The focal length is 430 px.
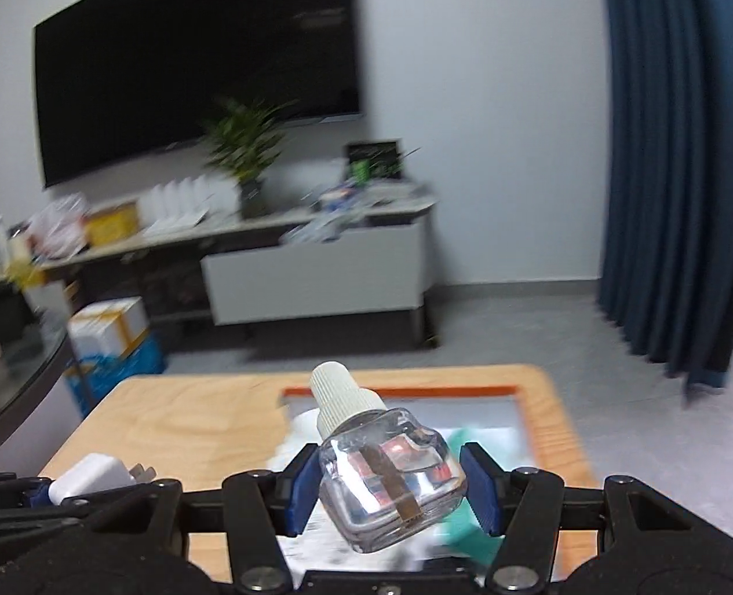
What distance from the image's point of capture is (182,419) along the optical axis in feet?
1.51

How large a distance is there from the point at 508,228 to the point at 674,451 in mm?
1018

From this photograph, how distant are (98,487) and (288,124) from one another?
1.43 meters

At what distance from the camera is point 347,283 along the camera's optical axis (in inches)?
46.54

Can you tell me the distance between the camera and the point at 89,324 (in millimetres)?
1115

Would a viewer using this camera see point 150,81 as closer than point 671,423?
No

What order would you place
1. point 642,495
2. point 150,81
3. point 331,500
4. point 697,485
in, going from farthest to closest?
point 150,81 → point 697,485 → point 331,500 → point 642,495

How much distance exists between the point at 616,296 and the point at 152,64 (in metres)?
1.90

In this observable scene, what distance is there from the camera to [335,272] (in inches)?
46.08

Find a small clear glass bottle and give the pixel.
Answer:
(393, 488)

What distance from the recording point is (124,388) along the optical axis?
53.7 centimetres

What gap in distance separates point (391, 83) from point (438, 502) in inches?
59.61

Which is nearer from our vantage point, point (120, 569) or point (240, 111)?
point (120, 569)

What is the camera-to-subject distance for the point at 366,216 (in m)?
1.20

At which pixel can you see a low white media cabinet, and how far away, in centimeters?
(317, 280), 117.9 centimeters

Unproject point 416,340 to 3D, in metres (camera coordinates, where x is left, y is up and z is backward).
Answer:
(-0.160, -0.135, -1.366)

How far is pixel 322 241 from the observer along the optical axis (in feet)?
3.75

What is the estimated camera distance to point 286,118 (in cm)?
138.5

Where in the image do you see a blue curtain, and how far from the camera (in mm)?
[671, 176], 967 mm

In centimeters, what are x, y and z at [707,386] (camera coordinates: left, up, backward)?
(-101.2, -23.2, -97.2)
